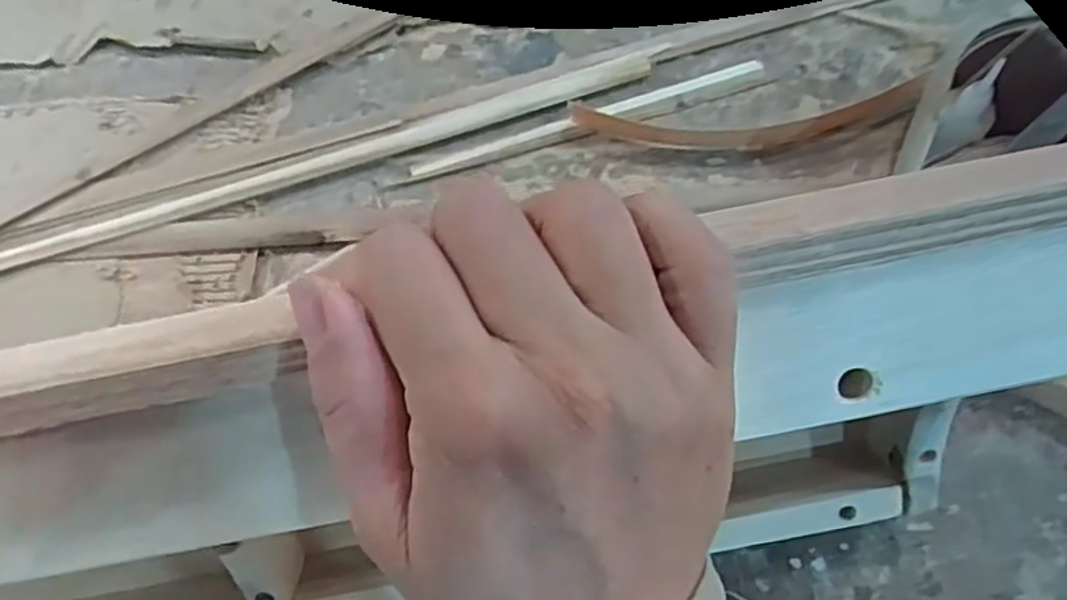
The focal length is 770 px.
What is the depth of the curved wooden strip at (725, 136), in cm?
56.1
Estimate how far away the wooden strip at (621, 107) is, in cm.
58.8
